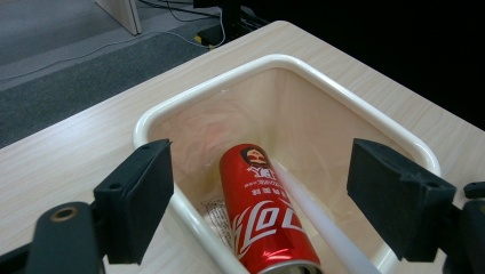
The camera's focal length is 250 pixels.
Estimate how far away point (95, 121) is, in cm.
33.8
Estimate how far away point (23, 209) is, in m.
0.261
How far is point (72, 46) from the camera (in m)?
1.411
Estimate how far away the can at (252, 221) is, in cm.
19.2
